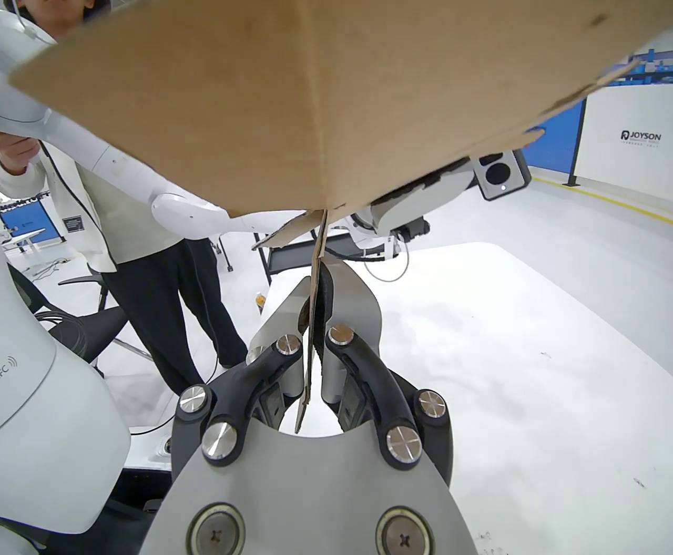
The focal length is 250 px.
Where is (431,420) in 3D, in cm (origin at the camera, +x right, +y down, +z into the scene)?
(3.0, 3.9, 6.7)

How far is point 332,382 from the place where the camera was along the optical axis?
89 mm

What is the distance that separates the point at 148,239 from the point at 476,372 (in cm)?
81.0

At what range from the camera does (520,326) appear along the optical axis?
0.392 metres

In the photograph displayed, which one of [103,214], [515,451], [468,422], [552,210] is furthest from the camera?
[552,210]

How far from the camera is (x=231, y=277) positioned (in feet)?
7.664

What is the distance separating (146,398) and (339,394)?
159.9cm

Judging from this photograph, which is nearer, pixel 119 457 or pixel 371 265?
pixel 119 457

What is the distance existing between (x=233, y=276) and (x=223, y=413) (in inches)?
93.86

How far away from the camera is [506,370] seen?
1.093 ft

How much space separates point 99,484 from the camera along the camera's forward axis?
301 mm

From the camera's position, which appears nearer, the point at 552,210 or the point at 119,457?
the point at 119,457

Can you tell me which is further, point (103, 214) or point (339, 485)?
point (103, 214)

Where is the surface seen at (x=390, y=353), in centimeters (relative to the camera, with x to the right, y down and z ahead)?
(10.8, 12.6, 39.9)

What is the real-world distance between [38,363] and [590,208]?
11.578 feet

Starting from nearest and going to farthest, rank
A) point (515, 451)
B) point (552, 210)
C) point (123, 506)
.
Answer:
point (515, 451) < point (123, 506) < point (552, 210)

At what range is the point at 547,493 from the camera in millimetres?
214

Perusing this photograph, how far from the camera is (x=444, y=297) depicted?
0.490 metres

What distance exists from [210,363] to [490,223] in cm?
257.9

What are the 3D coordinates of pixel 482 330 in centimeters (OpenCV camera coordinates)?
(26.3, 9.2, 40.0)

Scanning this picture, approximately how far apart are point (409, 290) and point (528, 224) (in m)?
2.390

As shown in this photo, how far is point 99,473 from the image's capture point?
0.992 feet

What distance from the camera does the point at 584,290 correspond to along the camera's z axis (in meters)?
1.363
